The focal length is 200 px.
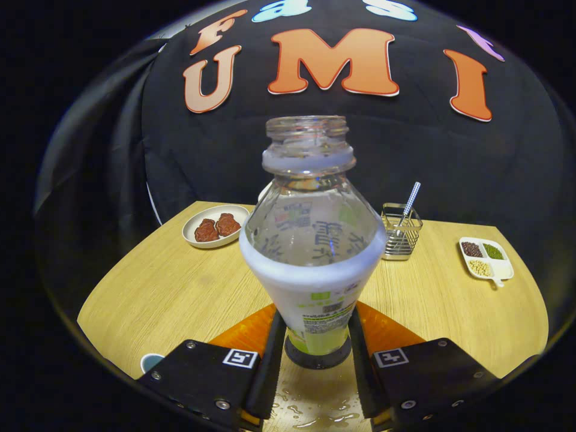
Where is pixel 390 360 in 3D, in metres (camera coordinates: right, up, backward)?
(0.041, -0.072, -0.053)

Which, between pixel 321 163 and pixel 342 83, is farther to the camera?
pixel 342 83

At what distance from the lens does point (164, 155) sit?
795 mm

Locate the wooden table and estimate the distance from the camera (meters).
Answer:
[170, 288], 0.326 meters

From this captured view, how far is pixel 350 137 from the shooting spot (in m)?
0.465

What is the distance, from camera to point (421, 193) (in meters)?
0.461

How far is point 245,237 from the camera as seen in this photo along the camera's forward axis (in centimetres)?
8.0

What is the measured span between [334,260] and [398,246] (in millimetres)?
342

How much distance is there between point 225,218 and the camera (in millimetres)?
532

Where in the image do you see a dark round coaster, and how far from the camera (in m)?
(318, 361), 0.162 m

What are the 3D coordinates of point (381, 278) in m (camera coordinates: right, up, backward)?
(0.168, -0.131, -0.314)

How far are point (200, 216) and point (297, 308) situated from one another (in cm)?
54.7

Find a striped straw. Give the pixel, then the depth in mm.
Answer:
(411, 200), 361 mm

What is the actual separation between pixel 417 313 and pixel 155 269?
55.1 centimetres

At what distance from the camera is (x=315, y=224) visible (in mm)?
67

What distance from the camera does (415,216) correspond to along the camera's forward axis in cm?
36.8

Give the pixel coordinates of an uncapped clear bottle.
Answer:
(313, 240)

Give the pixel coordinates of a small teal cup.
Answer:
(150, 361)

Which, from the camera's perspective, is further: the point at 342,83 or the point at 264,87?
the point at 264,87

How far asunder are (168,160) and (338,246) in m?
1.018

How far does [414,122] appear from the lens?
0.364 metres

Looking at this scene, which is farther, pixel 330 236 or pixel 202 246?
pixel 202 246
